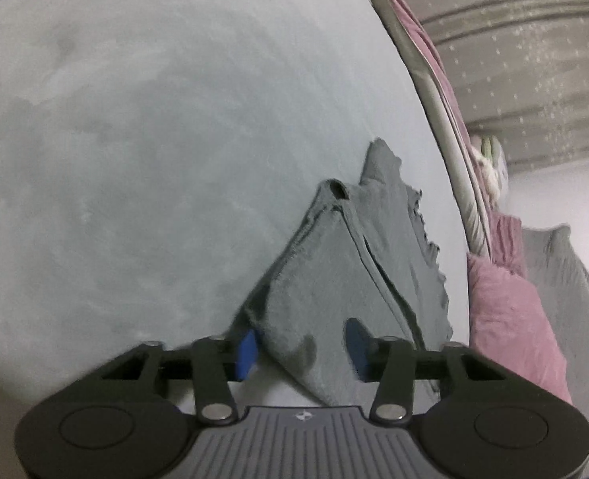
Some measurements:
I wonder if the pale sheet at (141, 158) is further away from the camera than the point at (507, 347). No
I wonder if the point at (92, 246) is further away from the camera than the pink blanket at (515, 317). No
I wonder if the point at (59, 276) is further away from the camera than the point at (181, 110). No
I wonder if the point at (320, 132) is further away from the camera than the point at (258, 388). Yes
